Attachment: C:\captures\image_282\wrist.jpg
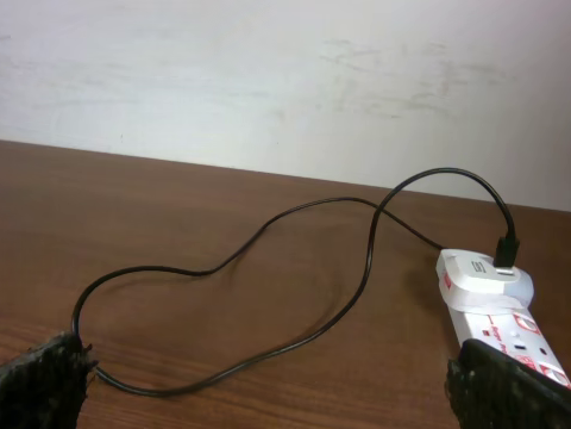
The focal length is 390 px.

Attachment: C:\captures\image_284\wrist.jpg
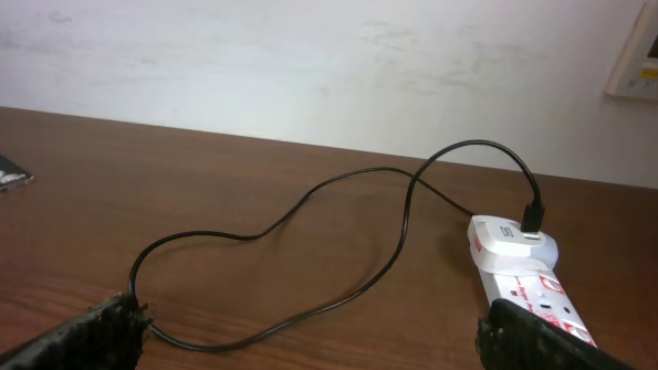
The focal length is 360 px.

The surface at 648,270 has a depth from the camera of 41 centimeters.
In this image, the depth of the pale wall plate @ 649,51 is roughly 51 centimeters.
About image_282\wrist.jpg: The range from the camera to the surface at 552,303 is 41 centimeters.
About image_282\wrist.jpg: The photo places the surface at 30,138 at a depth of 68 centimeters.
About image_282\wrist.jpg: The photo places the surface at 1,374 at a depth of 7 centimeters.
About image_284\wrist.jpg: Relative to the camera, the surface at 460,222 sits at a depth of 47 centimeters.
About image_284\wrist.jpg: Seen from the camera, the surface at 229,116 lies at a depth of 64 centimeters.
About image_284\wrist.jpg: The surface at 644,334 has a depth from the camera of 33 centimeters.
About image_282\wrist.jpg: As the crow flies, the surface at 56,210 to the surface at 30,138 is 28 centimeters.
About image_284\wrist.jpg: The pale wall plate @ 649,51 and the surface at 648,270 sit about 31 centimeters from each other.
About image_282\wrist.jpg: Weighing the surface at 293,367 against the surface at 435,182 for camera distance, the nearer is the surface at 293,367.
